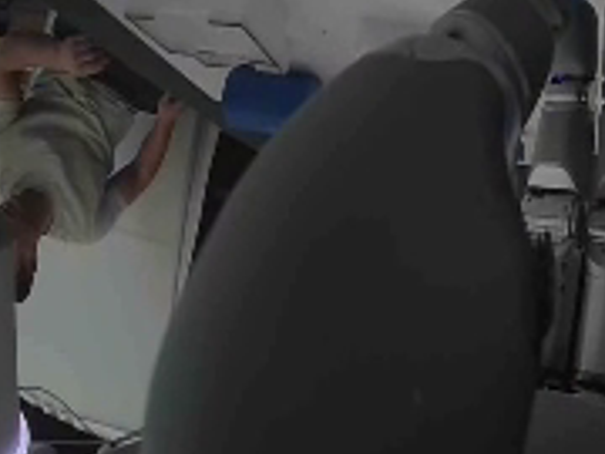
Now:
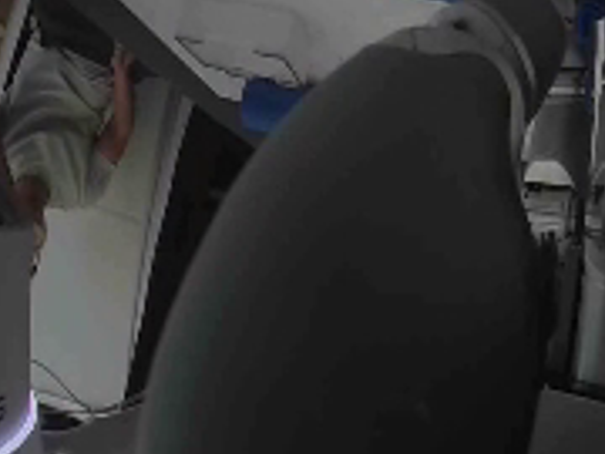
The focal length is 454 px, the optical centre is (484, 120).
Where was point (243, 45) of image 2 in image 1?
[199, 15]
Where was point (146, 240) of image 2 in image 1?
[179, 266]
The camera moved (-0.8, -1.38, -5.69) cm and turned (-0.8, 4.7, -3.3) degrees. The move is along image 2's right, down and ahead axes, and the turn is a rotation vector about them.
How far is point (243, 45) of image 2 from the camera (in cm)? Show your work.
In image 1: (199, 15)
Lens distortion: too large to triangulate
Depth ≈ 20.9 cm
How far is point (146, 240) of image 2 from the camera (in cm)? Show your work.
In image 1: (179, 266)
Lens distortion: too large to triangulate
Depth ≈ 138.7 cm
